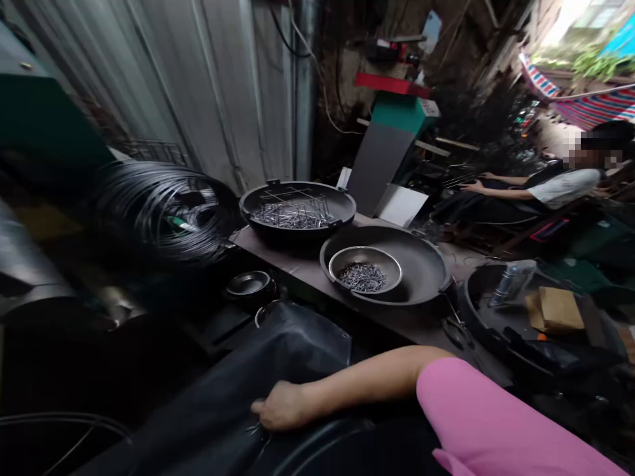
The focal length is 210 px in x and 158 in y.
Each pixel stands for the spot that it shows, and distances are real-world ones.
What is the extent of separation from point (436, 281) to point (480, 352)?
0.845 ft

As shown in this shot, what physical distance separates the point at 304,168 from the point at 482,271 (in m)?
1.503

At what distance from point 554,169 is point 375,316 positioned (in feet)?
5.109

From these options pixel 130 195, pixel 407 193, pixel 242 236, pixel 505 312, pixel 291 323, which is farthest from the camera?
pixel 407 193

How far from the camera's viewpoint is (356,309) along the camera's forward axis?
0.577m

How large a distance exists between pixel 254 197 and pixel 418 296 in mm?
730

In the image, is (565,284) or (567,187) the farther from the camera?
(567,187)

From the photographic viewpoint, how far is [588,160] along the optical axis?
91.5cm

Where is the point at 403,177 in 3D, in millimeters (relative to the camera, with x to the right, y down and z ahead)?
(735, -690, 1692)

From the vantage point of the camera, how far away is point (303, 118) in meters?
1.386

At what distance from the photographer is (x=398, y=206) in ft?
5.286

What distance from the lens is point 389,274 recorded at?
0.633m

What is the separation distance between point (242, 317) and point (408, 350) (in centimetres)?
90.7

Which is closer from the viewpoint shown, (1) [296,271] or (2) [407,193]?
(1) [296,271]

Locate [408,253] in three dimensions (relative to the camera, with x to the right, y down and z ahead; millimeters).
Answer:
(327, 75, 701)

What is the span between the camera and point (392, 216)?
163.6cm

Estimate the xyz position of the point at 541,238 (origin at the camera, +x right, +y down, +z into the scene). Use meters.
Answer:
(1.492, 0.004, 1.135)

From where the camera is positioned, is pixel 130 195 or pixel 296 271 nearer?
pixel 130 195

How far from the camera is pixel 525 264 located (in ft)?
1.570

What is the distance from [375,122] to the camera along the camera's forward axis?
53.40 inches

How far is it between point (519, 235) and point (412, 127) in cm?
128.0

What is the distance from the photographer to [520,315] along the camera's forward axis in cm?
55.1

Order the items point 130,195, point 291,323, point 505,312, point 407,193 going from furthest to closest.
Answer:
point 407,193, point 505,312, point 291,323, point 130,195
